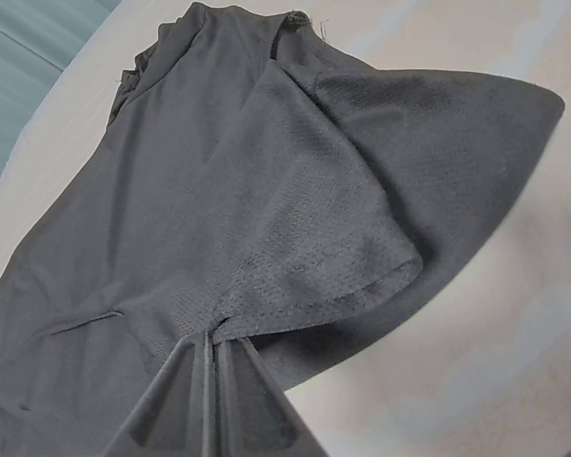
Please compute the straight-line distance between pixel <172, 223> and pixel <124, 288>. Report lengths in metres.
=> 0.056
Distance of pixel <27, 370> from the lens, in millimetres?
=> 208
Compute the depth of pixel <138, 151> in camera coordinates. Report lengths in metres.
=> 0.237
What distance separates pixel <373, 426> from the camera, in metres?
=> 0.096
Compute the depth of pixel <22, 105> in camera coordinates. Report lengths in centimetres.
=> 111.6
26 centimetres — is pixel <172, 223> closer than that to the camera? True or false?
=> true
